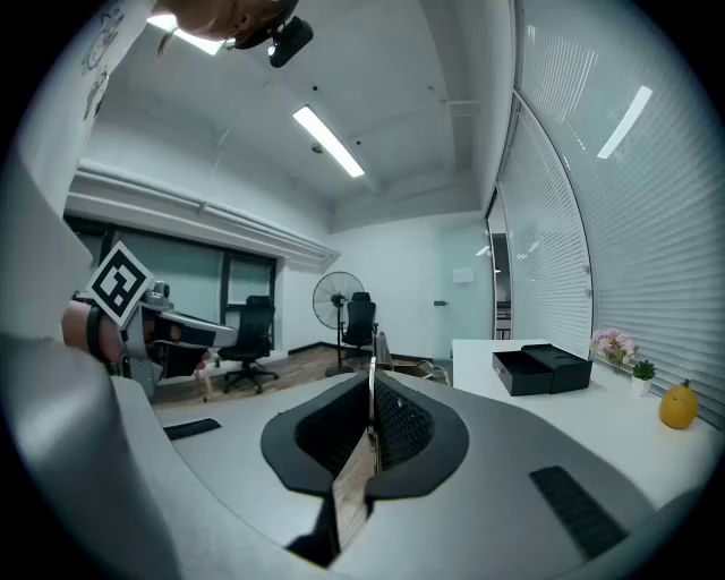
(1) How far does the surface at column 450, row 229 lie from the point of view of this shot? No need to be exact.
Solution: 259 centimeters
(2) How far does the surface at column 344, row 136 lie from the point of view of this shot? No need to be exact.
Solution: 209 centimeters
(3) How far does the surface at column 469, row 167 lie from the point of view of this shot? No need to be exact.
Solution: 254 centimeters
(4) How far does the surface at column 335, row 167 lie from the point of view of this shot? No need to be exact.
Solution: 270 centimeters
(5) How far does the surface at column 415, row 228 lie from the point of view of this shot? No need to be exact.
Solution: 289 centimeters
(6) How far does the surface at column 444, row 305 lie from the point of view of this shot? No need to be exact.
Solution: 247 centimeters
